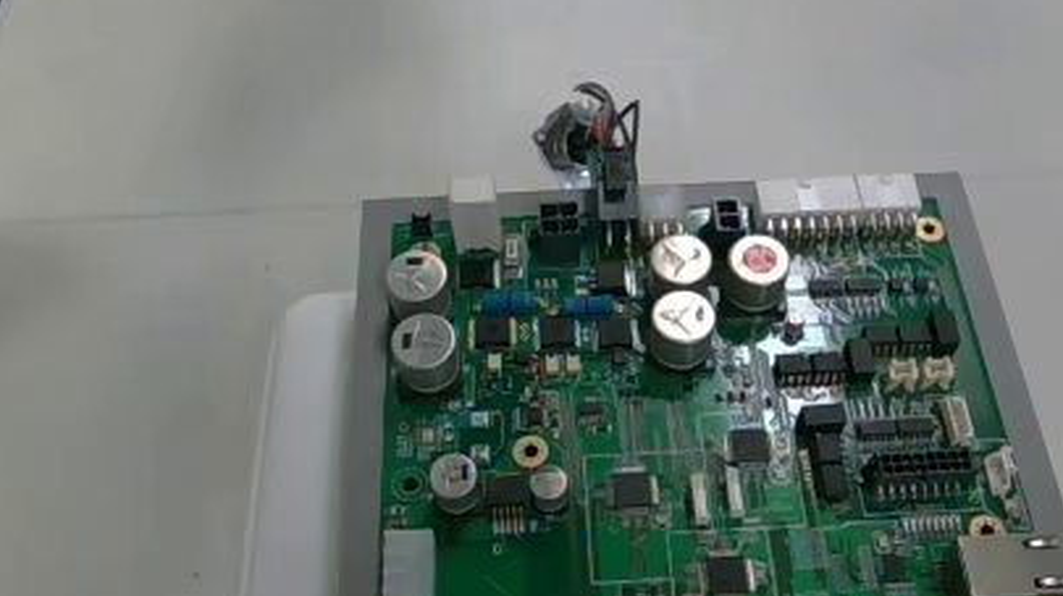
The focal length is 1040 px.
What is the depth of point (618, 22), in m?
0.577
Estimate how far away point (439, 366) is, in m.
0.280
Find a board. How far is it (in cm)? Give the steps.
Pixel: (723, 505)
Opposite edges: (384, 446), (1000, 425)
Size in the image = sqrt((1000 - 384)^2 + (446 - 425)^2) = 616 px
True size ≈ 16.8 cm
Distance = focal length * true size / size in the image = 1040 * 16.8 / 616 = 28.4 cm
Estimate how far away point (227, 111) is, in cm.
54.4
